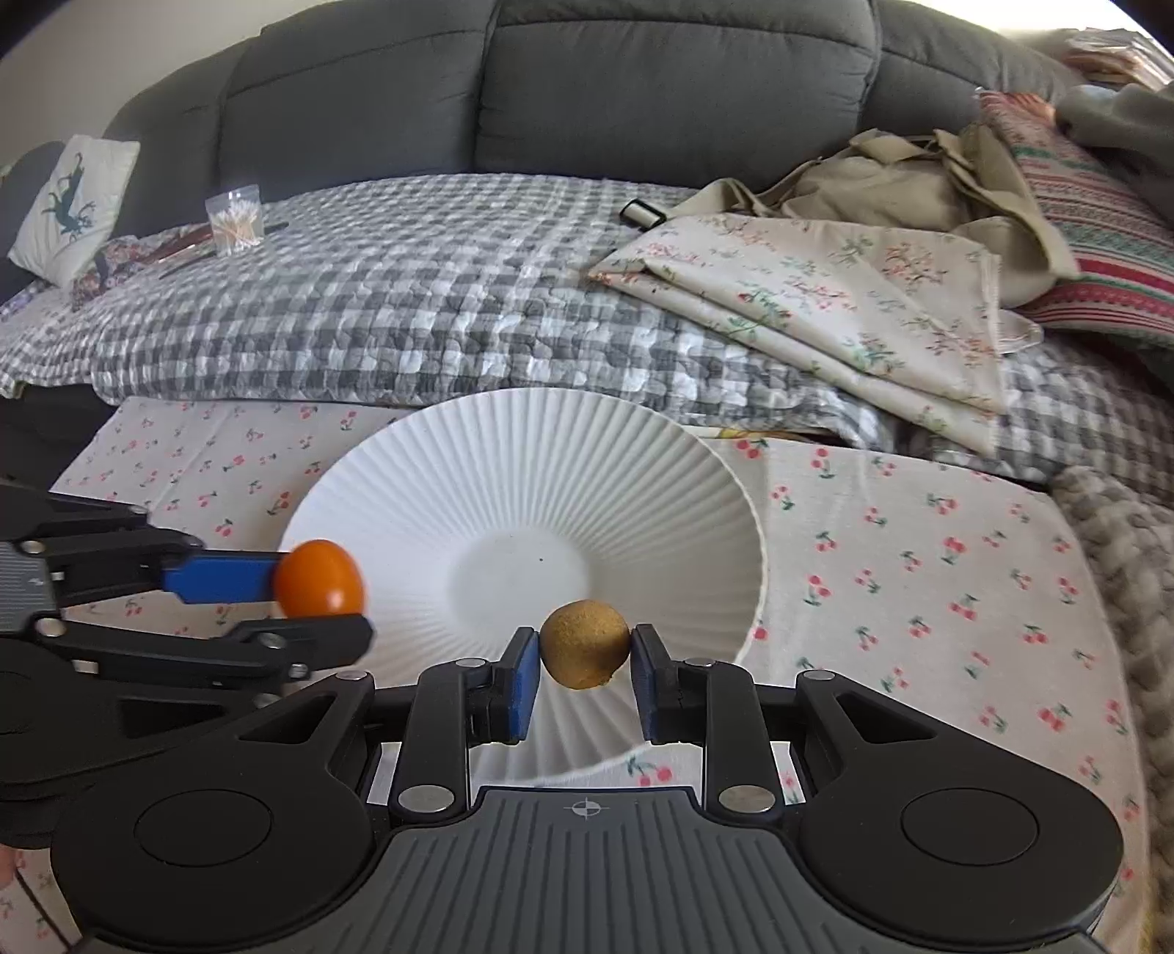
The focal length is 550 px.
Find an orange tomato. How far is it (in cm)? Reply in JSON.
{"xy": [315, 577], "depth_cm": 16.3}
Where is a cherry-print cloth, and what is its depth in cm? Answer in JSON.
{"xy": [939, 584], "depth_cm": 23.7}
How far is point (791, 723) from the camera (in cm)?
8.6
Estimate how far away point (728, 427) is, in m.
0.31
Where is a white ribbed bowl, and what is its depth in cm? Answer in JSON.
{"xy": [486, 511], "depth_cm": 27.6}
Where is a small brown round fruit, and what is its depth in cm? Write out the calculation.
Location: (585, 641)
Edge pixels: (581, 600), (589, 687)
Span in the image = sqrt((589 - 581)^2 + (687 - 600)^2) = 87 px
True span: about 2.3 cm
Distance from the camera = focal length * true span / span in the image = 550 * 2.3 / 87 = 14.5 cm
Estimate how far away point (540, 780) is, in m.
0.15
